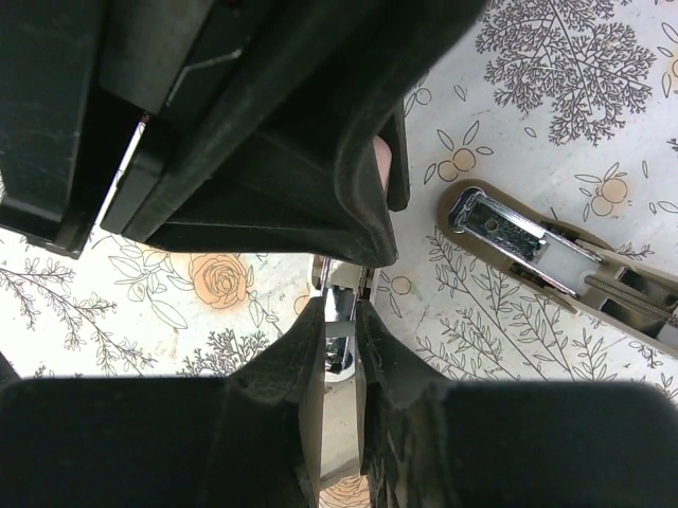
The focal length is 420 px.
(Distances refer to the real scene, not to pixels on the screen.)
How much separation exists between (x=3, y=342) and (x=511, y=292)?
243 mm

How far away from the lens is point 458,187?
0.170m

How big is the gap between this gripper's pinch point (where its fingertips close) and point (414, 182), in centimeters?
6.5

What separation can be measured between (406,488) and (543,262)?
4.83 inches

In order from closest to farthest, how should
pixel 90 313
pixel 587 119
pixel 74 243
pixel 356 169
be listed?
pixel 356 169 → pixel 74 243 → pixel 587 119 → pixel 90 313

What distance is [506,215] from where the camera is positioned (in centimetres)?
15.5

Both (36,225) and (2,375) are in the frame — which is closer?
(36,225)

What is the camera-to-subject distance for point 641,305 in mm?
133

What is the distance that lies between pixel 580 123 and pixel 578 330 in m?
0.085

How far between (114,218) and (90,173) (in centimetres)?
1.1

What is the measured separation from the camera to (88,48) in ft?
0.123

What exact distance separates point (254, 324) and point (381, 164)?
10.6 cm

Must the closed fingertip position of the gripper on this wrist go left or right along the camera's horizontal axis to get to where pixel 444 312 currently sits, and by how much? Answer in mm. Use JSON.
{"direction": "right", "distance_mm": 44}

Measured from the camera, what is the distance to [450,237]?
0.166m

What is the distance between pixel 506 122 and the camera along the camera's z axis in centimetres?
16.9

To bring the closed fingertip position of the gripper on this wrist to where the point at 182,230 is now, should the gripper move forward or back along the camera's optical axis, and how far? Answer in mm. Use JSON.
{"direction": "back", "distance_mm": 42}

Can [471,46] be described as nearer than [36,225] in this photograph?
No

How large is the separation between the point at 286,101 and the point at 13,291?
213mm

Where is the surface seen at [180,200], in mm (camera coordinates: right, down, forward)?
(-28, -10, 72)

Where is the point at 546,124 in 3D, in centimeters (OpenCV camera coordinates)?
(8.2, -5.5, 16.7)

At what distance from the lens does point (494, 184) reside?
0.171m

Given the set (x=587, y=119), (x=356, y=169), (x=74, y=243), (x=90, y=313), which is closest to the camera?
(x=356, y=169)

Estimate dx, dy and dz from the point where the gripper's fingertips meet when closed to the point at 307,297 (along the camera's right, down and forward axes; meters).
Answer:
(-0.015, -0.001, 0.034)

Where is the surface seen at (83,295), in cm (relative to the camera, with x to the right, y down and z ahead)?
(-12.5, 1.8, 19.7)

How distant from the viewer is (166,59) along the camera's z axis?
50 millimetres

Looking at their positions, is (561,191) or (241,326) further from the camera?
(241,326)

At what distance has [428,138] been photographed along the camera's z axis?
0.567 feet
